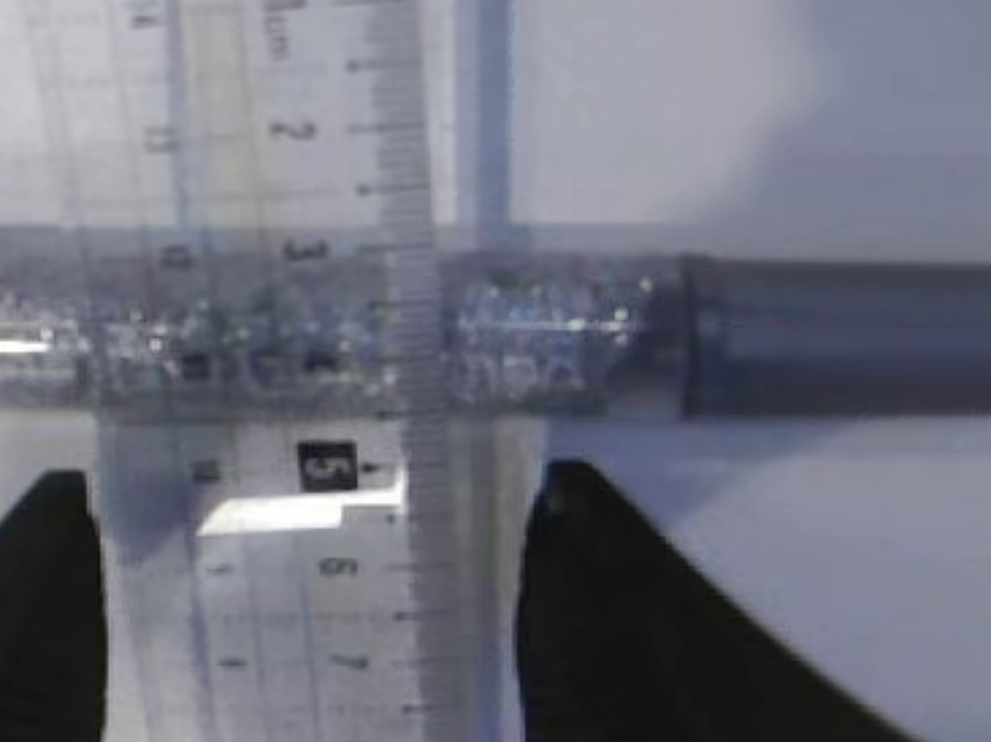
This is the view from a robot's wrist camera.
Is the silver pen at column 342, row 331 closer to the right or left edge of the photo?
left

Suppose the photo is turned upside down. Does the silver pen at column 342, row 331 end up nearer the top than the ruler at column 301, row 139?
yes

